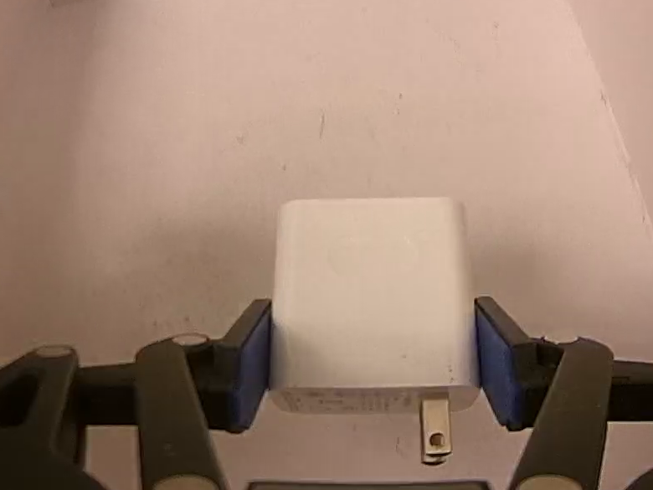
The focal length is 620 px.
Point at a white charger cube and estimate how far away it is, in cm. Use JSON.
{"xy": [372, 291], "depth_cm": 12.6}
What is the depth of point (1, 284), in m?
0.225
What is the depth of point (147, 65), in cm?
27.4
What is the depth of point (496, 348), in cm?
11.0
